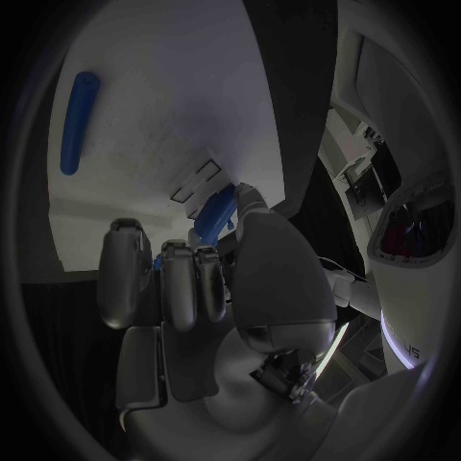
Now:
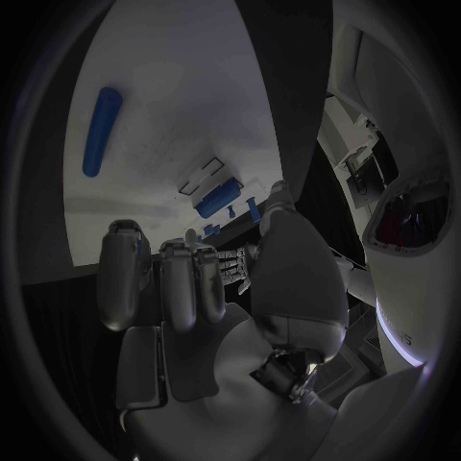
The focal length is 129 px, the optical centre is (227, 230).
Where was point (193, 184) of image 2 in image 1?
[187, 191]
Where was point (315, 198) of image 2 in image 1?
[314, 210]
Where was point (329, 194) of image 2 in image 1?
[329, 206]
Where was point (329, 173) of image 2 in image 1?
[328, 185]
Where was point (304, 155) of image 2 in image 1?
[307, 164]
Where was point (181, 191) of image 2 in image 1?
[174, 198]
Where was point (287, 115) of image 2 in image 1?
[291, 118]
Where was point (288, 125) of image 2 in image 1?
[291, 129]
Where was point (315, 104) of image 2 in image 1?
[320, 108]
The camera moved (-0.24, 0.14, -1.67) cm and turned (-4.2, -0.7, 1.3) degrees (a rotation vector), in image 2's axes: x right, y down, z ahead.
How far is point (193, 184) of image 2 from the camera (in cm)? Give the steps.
In image 1: (187, 191)
Lens distortion: too large to triangulate
Estimated depth ≈ 14.1 cm
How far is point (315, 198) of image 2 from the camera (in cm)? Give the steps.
In image 1: (314, 210)
Lens distortion: too large to triangulate
Estimated depth ≈ 113.1 cm
